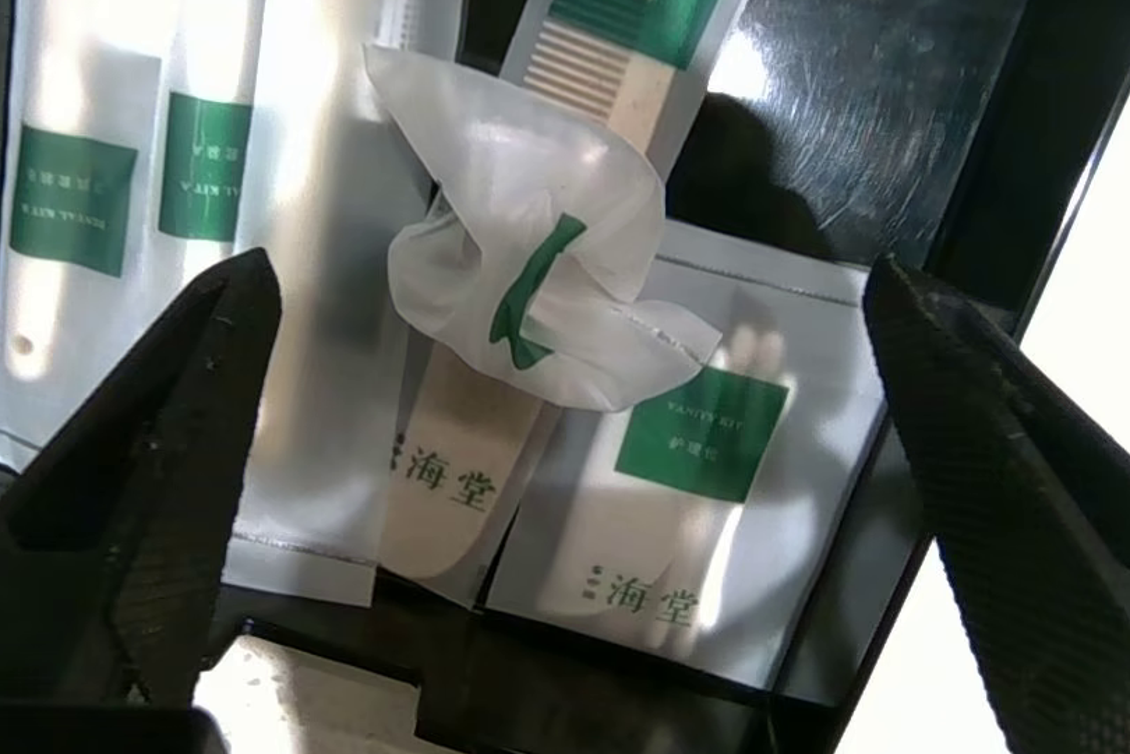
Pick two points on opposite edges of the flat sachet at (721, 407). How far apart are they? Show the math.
Physical size: about 9.4 cm
Edges: (625, 644), (786, 252)
Size in the image = sqrt((786 - 625)^2 + (644 - 252)^2) = 424 px
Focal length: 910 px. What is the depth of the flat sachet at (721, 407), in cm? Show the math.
Distance from the camera = focal length * physical size / size in the image = 910 * 9.4 / 424 = 20.2 cm
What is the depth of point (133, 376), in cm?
9.8
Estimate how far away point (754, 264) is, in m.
0.181
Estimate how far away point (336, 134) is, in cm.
18.1
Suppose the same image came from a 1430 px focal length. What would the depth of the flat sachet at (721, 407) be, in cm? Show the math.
Distance from the camera = focal length * physical size / size in the image = 1430 * 9.4 / 424 = 31.7 cm
